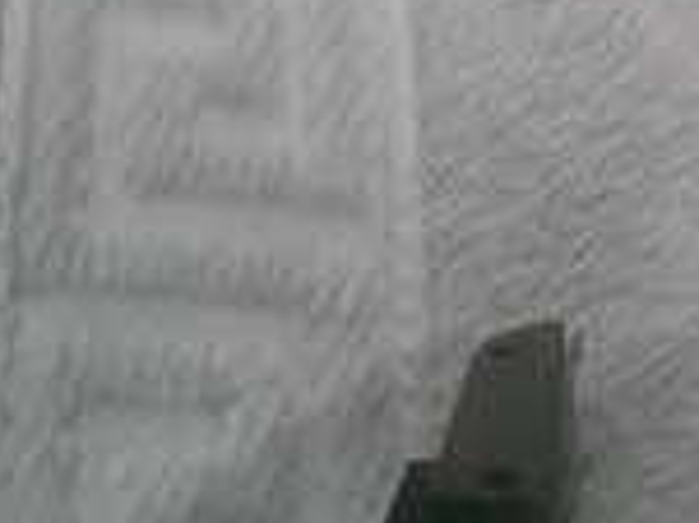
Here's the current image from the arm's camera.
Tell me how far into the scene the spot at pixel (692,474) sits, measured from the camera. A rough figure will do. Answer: 14 cm or so.
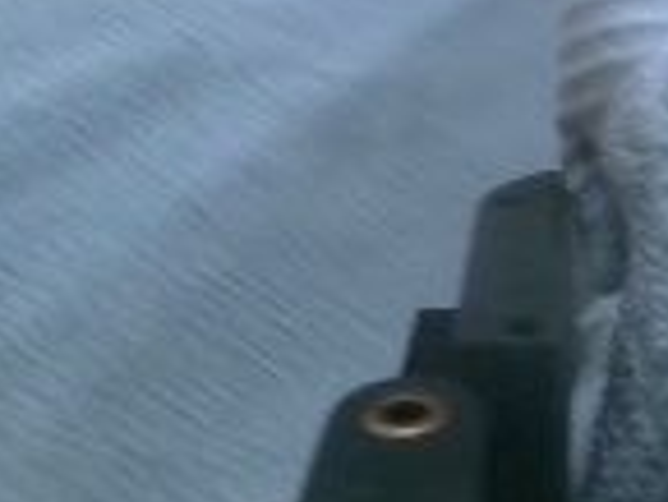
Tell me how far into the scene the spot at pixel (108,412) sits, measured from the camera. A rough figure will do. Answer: 19 cm or so.
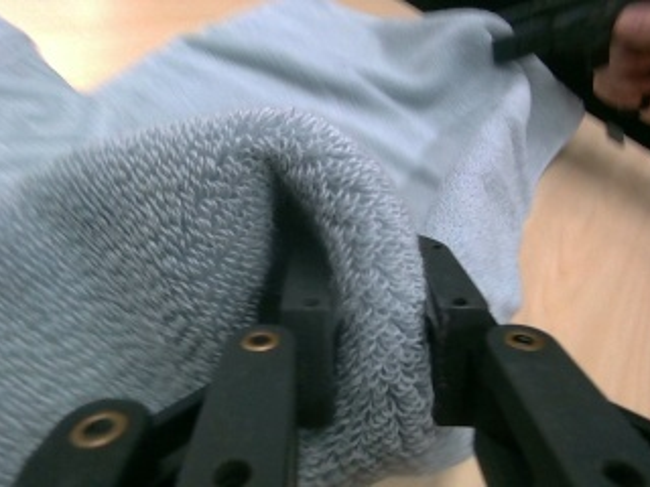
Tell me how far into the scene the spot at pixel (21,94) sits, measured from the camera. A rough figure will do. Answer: 22 cm or so.
